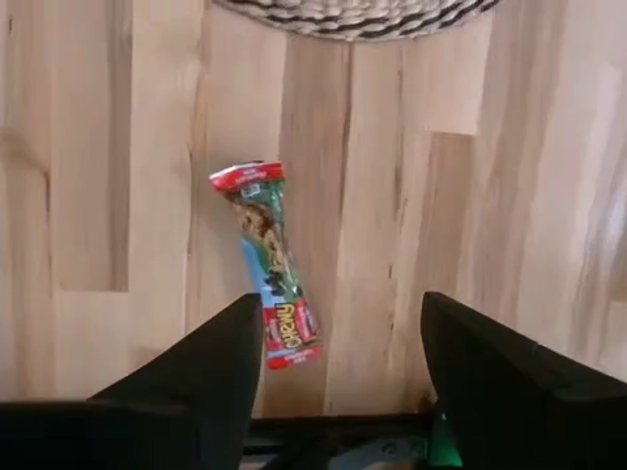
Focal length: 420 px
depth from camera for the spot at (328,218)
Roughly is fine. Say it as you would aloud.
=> twenty-seven centimetres
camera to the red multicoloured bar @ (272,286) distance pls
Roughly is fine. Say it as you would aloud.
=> twenty-five centimetres
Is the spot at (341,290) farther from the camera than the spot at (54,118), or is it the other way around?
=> the spot at (341,290)
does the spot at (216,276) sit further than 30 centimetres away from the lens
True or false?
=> false
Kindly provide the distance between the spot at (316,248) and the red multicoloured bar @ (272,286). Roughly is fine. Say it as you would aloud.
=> four centimetres
